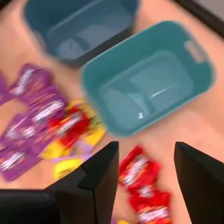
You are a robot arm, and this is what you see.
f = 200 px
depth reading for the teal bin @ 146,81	15.9 inches
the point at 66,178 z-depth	2.6 inches
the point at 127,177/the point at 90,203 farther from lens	the point at 127,177
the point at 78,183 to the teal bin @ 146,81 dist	14.2 inches
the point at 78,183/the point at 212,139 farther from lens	the point at 212,139
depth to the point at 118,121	15.6 inches
